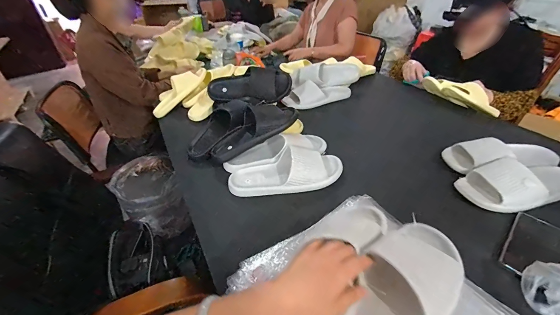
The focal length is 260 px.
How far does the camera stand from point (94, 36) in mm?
1062

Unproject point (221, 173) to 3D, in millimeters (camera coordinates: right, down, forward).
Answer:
(-153, 41, 686)

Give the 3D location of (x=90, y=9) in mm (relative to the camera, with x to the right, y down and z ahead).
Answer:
(-895, -702, 1249)

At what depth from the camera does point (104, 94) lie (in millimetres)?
1299

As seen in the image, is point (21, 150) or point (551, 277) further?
point (21, 150)

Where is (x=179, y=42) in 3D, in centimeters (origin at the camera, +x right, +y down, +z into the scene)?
(-64.9, -74.8, 171.1)

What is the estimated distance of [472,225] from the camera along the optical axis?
57.6 centimetres

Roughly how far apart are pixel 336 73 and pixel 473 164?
0.638 metres

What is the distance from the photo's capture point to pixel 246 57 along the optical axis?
4.504 ft

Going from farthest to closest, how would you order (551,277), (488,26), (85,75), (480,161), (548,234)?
(85,75) → (488,26) → (480,161) → (548,234) → (551,277)

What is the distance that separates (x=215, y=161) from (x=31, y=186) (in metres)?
0.476

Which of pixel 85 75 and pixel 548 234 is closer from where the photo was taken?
pixel 548 234

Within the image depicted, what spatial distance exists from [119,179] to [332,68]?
93.4 centimetres

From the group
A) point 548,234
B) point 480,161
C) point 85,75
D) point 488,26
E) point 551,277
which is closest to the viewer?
point 551,277

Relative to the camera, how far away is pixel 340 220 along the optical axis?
17.85 inches

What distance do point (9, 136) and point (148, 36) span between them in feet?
6.129

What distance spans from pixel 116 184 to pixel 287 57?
1.237 m

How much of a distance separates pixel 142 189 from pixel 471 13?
57.08 inches

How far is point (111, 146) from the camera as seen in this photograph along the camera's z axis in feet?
4.542

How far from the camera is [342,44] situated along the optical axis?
165.3 cm

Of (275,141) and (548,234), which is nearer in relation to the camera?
(548,234)

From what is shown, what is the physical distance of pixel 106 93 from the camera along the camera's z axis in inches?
51.16

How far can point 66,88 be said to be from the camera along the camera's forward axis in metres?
1.376
